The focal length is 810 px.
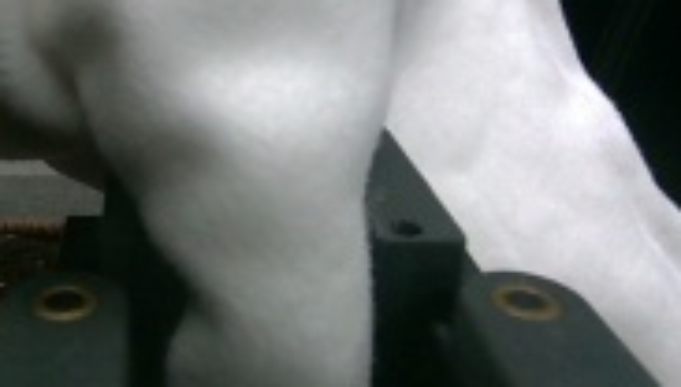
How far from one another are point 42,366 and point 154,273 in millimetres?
17

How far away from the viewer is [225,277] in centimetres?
6.9

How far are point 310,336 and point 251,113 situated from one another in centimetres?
2.0

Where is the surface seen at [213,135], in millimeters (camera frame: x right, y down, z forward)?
(-10, -5, 65)

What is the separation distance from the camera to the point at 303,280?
0.07m

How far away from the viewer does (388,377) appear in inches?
3.36

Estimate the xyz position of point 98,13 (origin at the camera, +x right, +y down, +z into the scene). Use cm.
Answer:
(-2.1, -1.6, 6.6)

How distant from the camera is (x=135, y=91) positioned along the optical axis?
6.6 cm

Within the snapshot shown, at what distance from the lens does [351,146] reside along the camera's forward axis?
0.07 meters

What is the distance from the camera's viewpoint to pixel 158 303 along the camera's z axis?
77 mm

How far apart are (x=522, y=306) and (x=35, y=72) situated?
51 millimetres

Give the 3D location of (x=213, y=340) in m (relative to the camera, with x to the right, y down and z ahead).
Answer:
(-0.011, 0.013, 0.071)

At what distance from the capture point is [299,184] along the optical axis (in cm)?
6.7

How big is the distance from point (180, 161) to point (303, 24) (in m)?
0.02

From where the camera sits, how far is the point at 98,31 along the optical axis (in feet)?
0.22

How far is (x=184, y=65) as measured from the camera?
0.07 metres

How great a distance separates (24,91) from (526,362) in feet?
0.17
